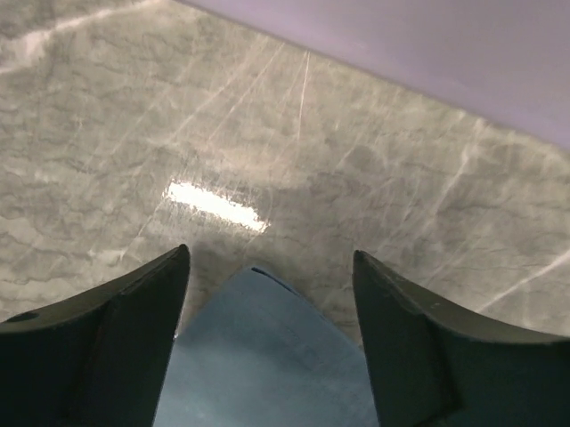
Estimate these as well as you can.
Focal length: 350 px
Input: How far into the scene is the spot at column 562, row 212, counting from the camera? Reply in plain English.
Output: Roughly 0.159 metres from the viewpoint.
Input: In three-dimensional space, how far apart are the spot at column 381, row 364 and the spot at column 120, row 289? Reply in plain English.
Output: That's roughly 0.080 metres.
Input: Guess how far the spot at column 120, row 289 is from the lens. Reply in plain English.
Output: Looks like 0.097 metres.
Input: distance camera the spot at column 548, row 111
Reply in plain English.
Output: Depth: 0.155 metres.
